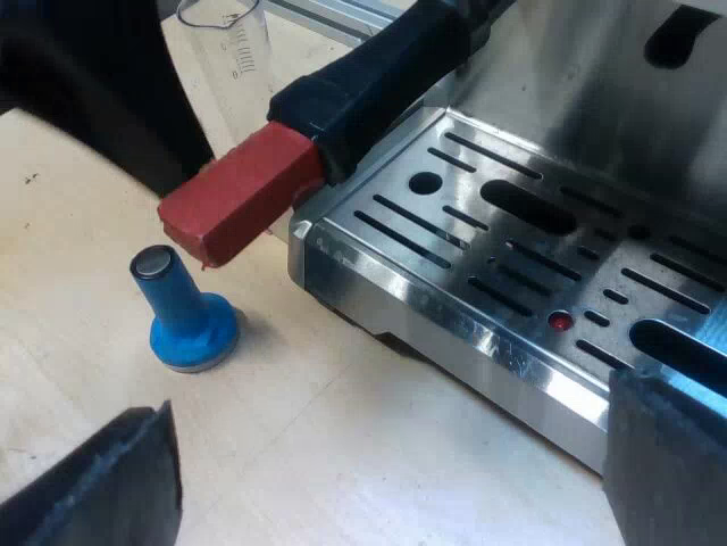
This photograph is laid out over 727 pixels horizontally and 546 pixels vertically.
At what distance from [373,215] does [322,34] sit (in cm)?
29.1

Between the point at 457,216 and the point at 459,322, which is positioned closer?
the point at 459,322

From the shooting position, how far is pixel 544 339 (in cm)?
31.5

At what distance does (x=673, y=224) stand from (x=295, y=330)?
210 mm

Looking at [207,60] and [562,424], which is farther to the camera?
[207,60]

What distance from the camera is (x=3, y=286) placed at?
456 mm

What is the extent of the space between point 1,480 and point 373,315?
21.2cm

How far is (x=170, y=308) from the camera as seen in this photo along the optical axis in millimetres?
371

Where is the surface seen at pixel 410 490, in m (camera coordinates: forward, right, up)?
(0.334, 0.018, -0.098)

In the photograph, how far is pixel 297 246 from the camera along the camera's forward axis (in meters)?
0.388

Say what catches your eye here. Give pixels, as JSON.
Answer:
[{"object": "measuring glass", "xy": [233, 46]}]

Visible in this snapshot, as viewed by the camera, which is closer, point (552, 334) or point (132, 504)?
point (132, 504)

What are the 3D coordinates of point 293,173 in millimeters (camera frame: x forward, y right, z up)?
(206, -24, 33)

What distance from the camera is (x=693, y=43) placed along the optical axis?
295 millimetres

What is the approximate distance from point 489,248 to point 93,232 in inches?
11.06

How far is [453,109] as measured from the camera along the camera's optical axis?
16.64 inches

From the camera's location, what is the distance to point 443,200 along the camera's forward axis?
0.378m

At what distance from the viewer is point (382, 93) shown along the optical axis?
226 mm
